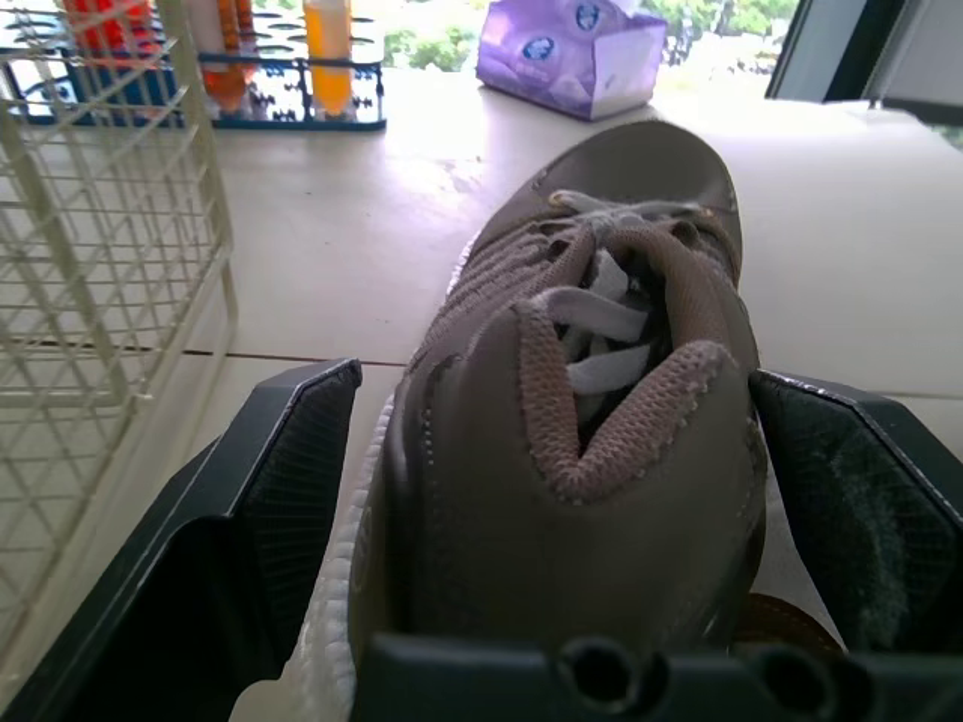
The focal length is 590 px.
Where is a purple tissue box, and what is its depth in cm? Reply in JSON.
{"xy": [583, 59], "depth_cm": 44.1}
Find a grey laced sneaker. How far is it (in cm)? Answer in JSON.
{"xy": [566, 473], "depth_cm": 6.9}
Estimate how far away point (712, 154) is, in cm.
16.8
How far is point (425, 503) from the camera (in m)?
0.08
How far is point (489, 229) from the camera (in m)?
0.15
